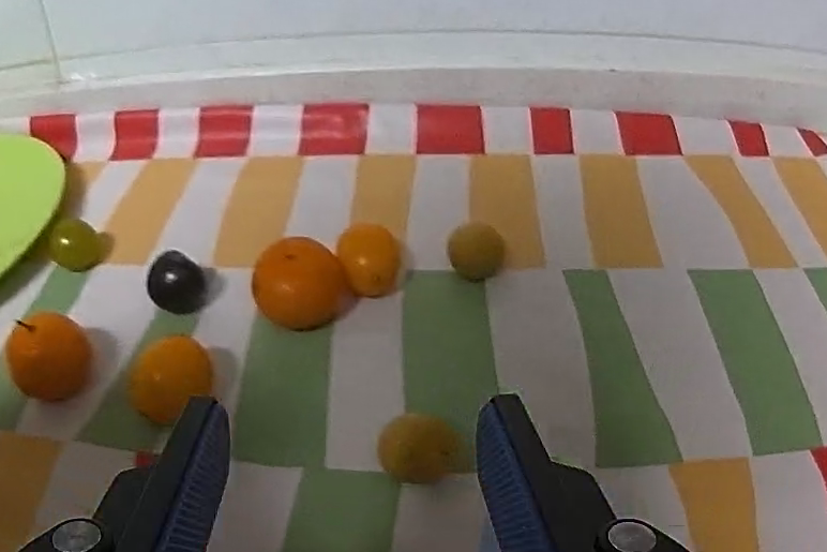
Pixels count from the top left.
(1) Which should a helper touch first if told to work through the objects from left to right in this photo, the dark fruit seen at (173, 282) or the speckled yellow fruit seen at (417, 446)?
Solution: The dark fruit
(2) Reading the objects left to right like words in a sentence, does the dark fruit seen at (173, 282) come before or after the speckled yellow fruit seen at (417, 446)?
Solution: Before
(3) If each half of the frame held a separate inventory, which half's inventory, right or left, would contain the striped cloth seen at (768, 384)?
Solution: Right
